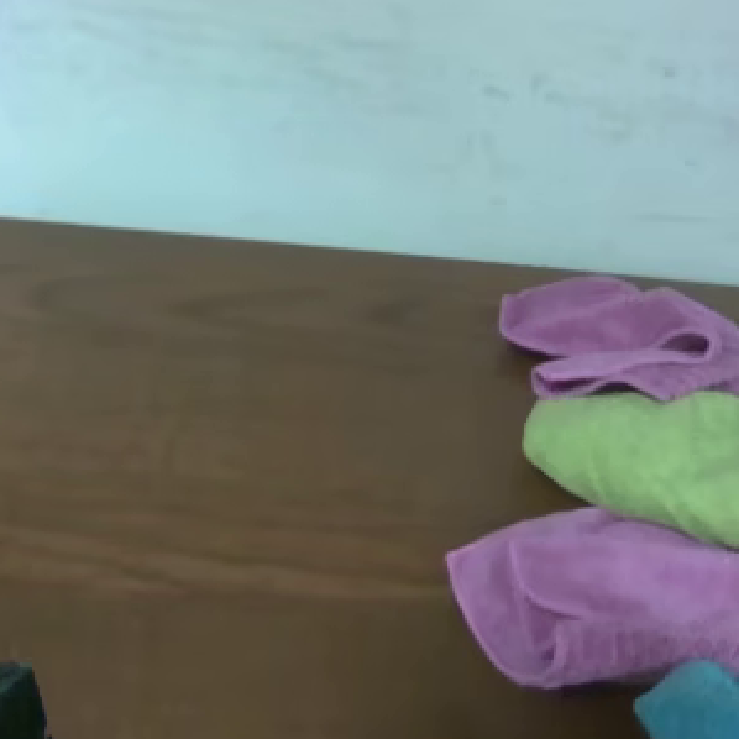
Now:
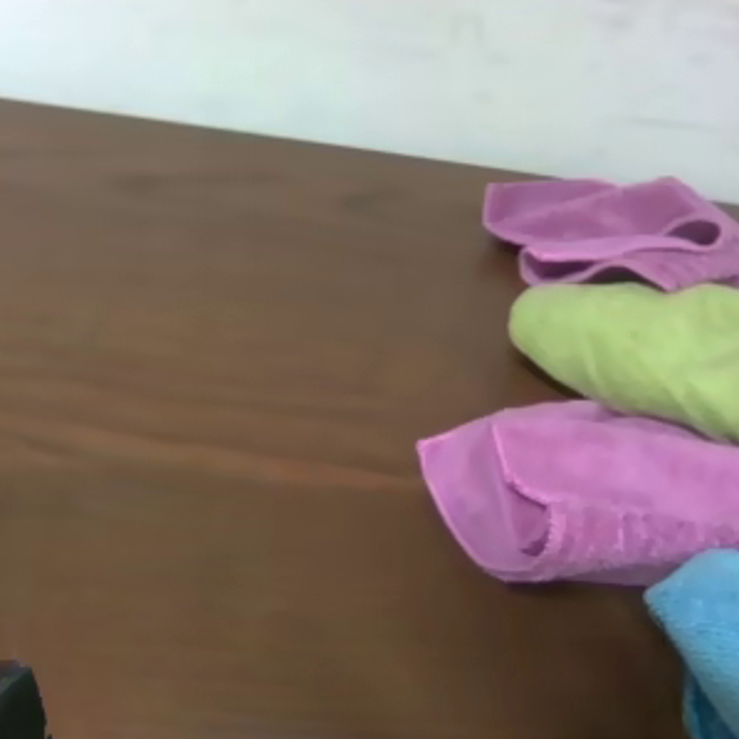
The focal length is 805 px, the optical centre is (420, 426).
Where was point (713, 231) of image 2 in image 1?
[703, 343]
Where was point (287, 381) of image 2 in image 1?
[333, 499]
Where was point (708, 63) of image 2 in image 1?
[702, 165]
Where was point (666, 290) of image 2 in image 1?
[661, 401]
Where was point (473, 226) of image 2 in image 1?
[491, 330]
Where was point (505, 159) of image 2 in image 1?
[520, 254]
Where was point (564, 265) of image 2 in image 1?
[570, 382]
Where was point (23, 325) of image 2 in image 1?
[107, 456]
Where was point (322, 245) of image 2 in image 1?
[357, 359]
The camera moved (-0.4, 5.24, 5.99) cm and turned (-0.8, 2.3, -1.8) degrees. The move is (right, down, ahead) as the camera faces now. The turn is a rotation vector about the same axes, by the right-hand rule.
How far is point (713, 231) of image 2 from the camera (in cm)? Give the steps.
Match in image 1: (703, 343)
Lens distortion: small
Without the rotation = (703, 343) rotated by (0.8, -2.3, 1.8) degrees = (670, 341)
Shift in y = 341 − 231 = 110 px
Pixels from centre = 341 − 426 = -85 px
Depth = (focal length × move down − pixels from centre × move ahead) ÷ shift = (805 × 5.24 − (-85) × 5.99) ÷ 110 = (4218.2 − (-509.15)) ÷ 110 = 4727.35 ÷ 110 = 43.0 cm
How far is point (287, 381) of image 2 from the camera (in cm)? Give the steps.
Match in image 1: (333, 499)
Lens distortion: small
Without the rotation = (333, 499) rotated by (0.8, -2.3, 1.8) degrees = (298, 485)
Shift in y = 485 − 381 = 104 px
Pixels from centre = 485 − 426 = 59 px
Depth = (focal length × move down − pixels from centre × move ahead) ÷ shift = (805 × 5.24 − 59 × 5.99) ÷ 104 = (4218.2 − 353.41) ÷ 104 = 3864.79 ÷ 104 = 37.2 cm
